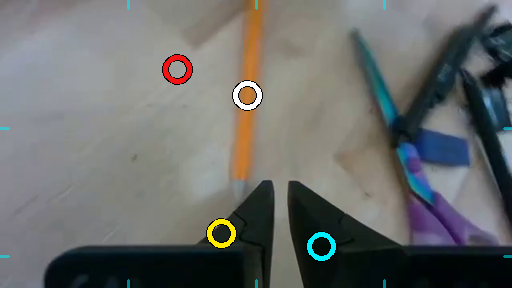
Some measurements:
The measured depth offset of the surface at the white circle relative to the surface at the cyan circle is 6.2 cm.
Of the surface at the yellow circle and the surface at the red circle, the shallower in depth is the surface at the yellow circle.
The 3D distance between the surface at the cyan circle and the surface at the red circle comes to 9.6 cm.
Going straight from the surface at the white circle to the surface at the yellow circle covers 8.1 cm.
